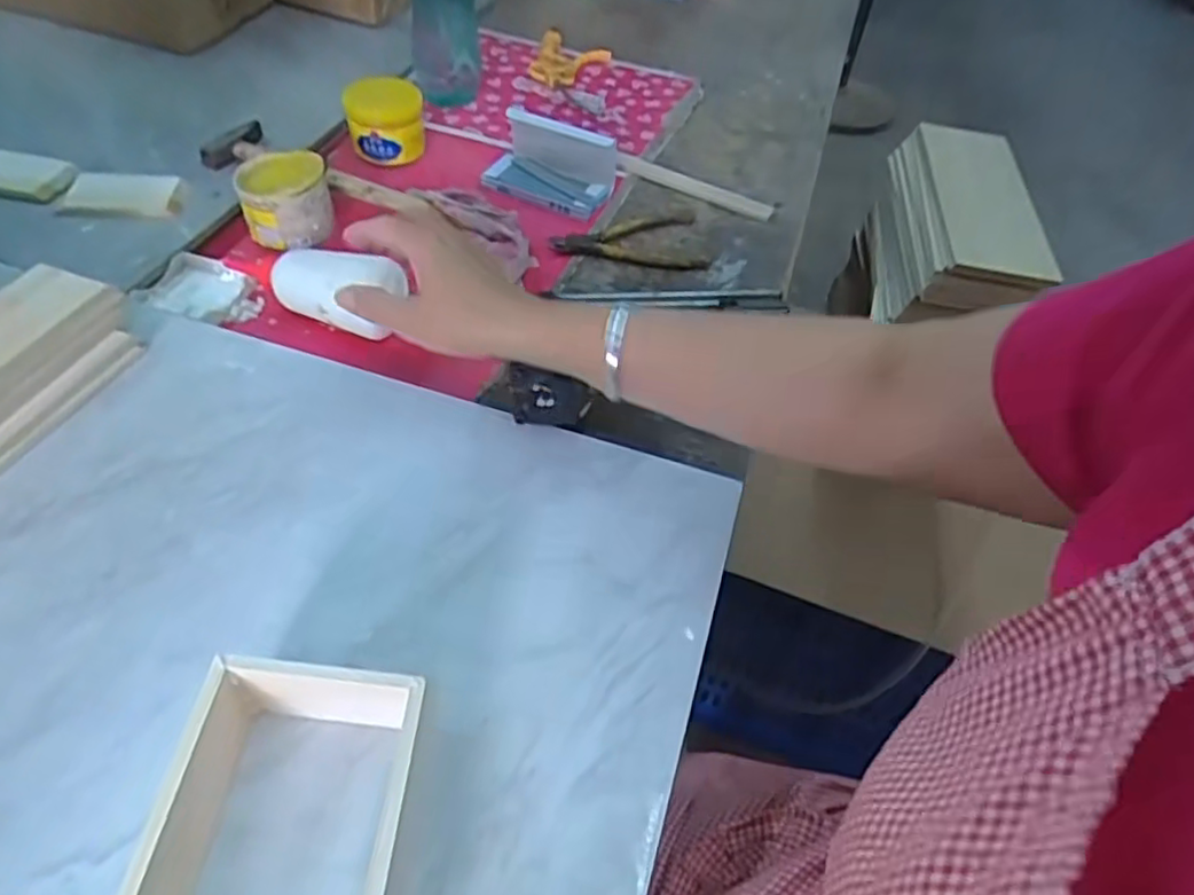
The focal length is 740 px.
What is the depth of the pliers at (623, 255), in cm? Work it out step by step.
Edges: (550, 240), (709, 263)
Real span across the line of sight ≈ 15.9 cm
Apparent span = sqrt((709 - 550)^2 + (263 - 240)^2) = 161 px
Depth = focal length * real span / apparent span = 740 * 15.9 / 161 = 73.1 cm
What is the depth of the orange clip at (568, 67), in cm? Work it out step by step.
Edges: (543, 35), (609, 62)
Real span across the line of sight ≈ 9.6 cm
Apparent span = sqrt((609 - 543)^2 + (62 - 35)^2) = 71 px
Depth = focal length * real span / apparent span = 740 * 9.6 / 71 = 100.1 cm
